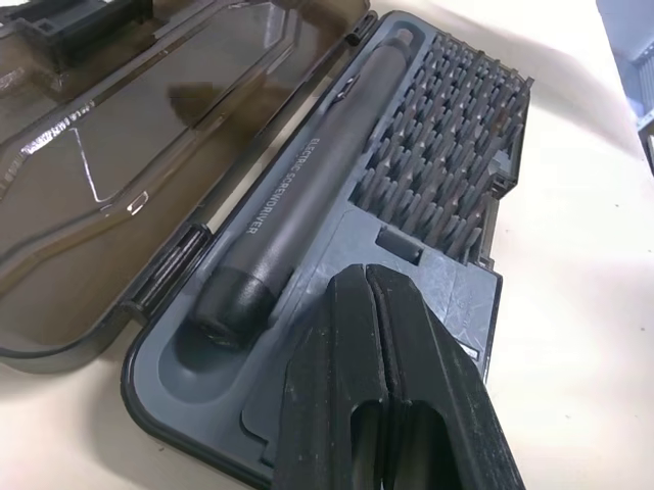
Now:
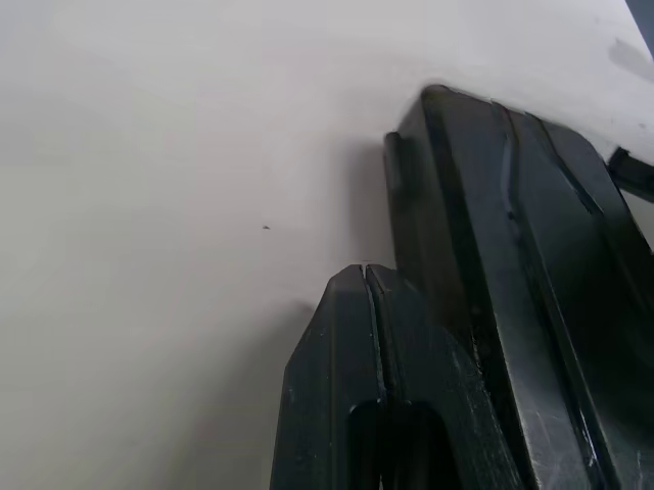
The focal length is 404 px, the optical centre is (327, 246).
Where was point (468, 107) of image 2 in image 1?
out of view
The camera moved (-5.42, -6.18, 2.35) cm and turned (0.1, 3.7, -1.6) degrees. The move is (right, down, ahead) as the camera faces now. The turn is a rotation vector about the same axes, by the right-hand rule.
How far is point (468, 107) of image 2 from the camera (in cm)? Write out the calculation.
In image 1: out of view, so can't triangulate
Estimated depth ≈ 12.5 cm
